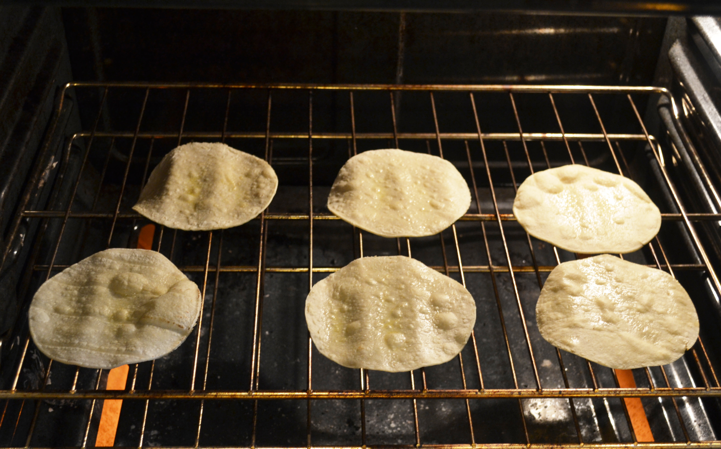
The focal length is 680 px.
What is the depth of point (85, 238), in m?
0.734
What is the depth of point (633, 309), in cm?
57.8
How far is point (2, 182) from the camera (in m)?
0.582
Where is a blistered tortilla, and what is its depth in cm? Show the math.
Location: (115, 309)
Edges: (29, 325), (200, 294)
Apparent size = √((200 - 29)² + (325 - 294)²) = 174 px
Real size ≈ 14.0 cm
Depth = focal length · real size / apparent size = 680 · 14.0 / 174 = 54.7 cm
